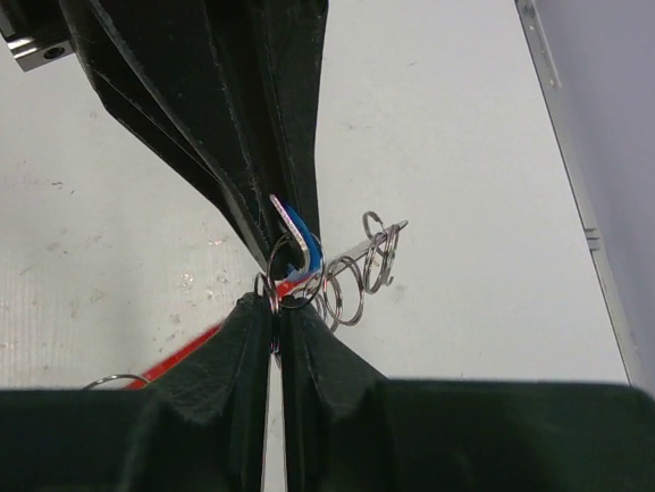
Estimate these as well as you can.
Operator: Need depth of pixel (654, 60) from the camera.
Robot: 58.6cm
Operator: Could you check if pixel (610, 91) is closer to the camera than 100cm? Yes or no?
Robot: yes
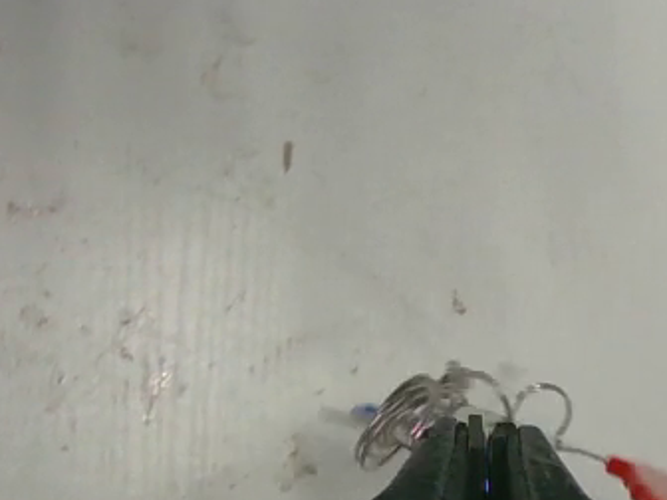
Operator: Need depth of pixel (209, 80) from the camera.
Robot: 36.4cm
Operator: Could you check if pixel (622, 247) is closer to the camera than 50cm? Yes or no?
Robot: yes
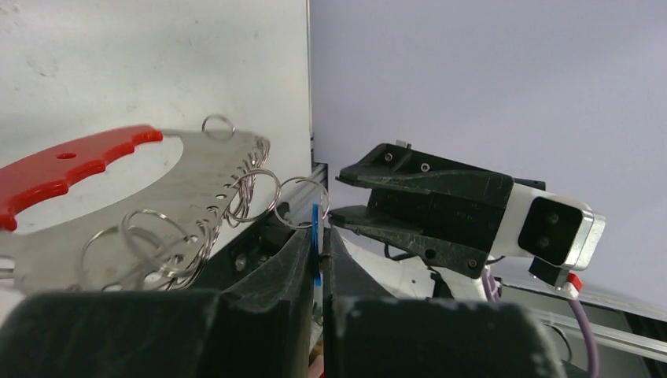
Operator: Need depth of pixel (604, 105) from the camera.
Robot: 62.0cm
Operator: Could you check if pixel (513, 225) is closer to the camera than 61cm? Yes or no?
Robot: yes
